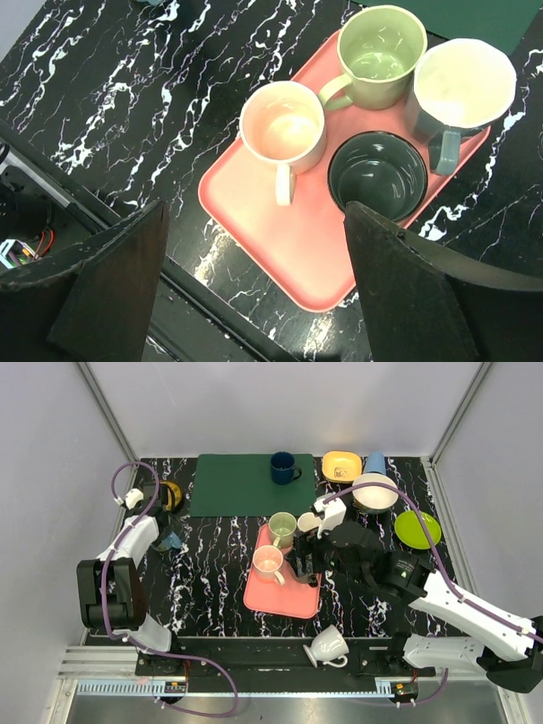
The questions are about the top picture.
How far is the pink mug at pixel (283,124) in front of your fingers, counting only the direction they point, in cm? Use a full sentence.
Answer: The forward distance from the fingertips along the gripper's axis to the pink mug at pixel (283,124) is 24.5 cm.
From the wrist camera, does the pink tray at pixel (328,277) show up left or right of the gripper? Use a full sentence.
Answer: Relative to the end effector, the pink tray at pixel (328,277) falls on the right.
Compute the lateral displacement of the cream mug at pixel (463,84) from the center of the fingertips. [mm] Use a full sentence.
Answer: The left-right offset of the cream mug at pixel (463,84) with respect to the end effector is 180 mm right.
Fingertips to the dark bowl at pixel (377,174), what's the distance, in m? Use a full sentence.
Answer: The Euclidean distance from the gripper fingertips to the dark bowl at pixel (377,174) is 0.276 m.
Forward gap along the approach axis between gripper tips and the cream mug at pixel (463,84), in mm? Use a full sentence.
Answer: The fingertips would draw even with the cream mug at pixel (463,84) after a forward move of 168 mm.
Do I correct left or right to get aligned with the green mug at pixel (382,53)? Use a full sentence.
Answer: Relative to the gripper, the green mug at pixel (382,53) is on the right.
